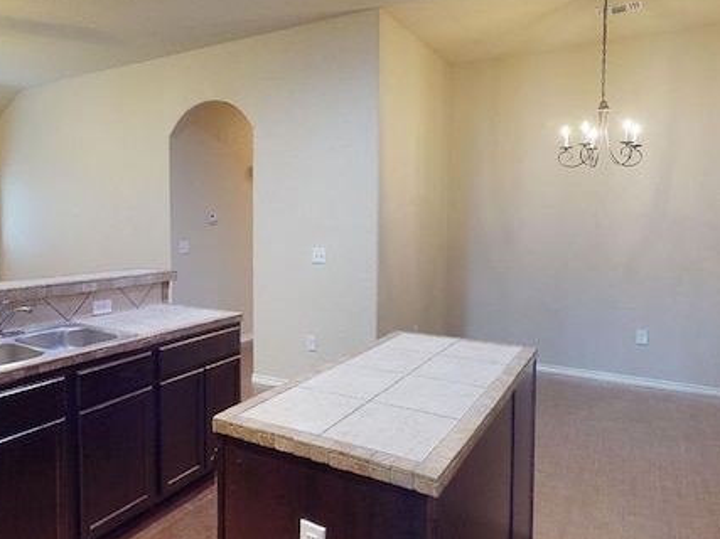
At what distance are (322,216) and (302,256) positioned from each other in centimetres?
38

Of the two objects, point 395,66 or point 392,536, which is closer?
point 392,536

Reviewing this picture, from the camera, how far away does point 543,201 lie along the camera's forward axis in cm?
476

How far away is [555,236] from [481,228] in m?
0.69

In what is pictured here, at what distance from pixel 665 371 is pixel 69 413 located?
4.45m

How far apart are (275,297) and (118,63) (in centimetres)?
293

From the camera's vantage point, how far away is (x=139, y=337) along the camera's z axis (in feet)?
7.86

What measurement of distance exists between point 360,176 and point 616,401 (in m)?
2.71

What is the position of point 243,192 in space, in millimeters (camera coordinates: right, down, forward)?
(-1395, -930, 6022)

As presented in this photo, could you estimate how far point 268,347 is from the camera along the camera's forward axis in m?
4.38

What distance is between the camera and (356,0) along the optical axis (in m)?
3.46

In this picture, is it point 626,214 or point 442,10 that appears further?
point 626,214

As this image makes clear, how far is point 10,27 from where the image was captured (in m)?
4.00

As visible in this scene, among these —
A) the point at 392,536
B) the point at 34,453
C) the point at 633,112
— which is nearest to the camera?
the point at 392,536

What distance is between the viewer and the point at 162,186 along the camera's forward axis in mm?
4932

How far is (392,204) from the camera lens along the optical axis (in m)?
3.97

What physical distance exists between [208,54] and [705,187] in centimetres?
439

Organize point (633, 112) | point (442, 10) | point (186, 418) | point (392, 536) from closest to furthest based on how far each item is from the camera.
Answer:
1. point (392, 536)
2. point (186, 418)
3. point (442, 10)
4. point (633, 112)

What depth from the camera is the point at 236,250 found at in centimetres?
597

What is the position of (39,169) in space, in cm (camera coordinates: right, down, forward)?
(-380, -120, 591)

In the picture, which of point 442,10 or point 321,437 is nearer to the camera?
point 321,437

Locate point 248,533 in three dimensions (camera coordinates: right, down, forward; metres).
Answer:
(-0.29, 0.68, 1.36)

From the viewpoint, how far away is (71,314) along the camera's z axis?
2.73 m
